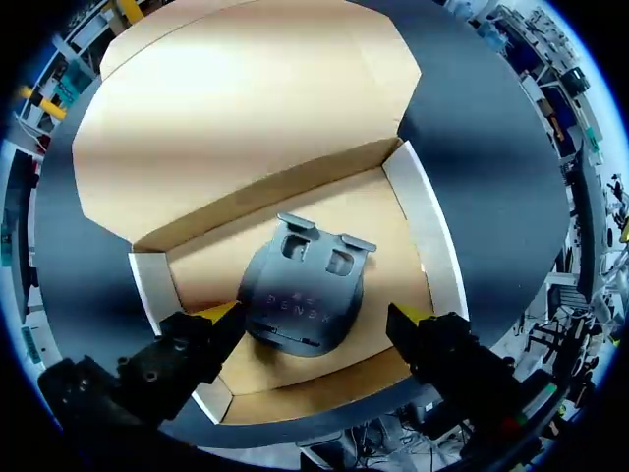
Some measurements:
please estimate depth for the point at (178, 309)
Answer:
12.4 cm.
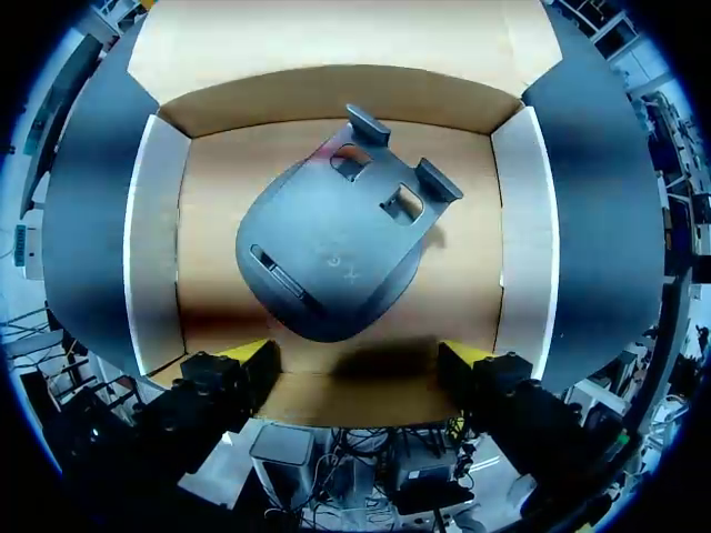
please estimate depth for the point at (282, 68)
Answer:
6.9 cm.
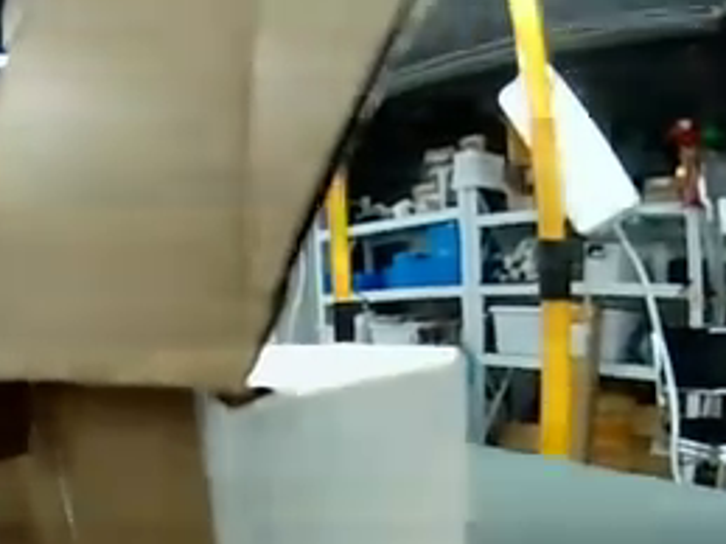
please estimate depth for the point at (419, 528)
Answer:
8.0 cm.
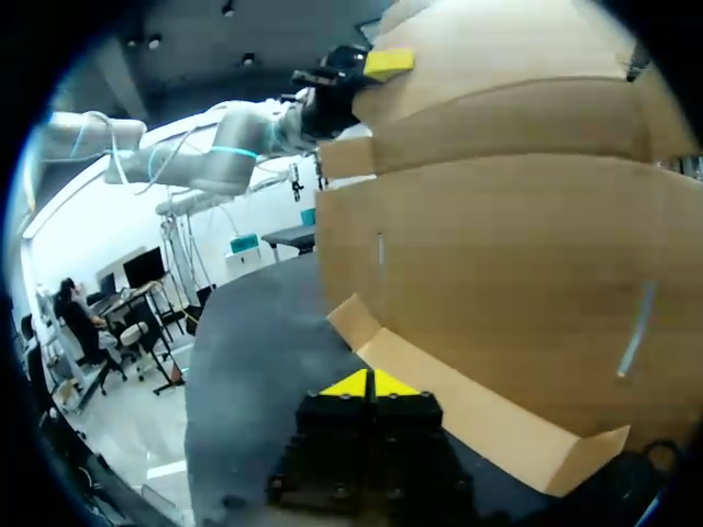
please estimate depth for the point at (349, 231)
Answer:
21.9 cm.
